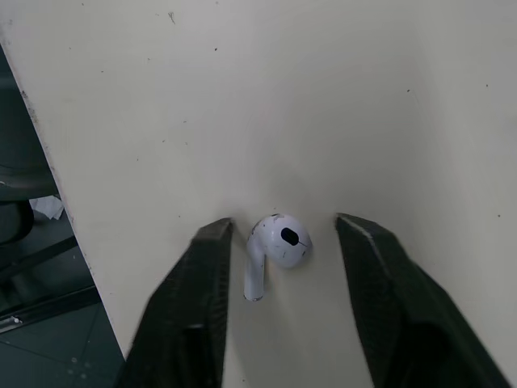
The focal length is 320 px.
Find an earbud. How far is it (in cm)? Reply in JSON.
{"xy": [279, 238], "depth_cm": 9.9}
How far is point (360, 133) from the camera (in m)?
0.10
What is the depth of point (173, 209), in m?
0.10
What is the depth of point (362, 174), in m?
0.10
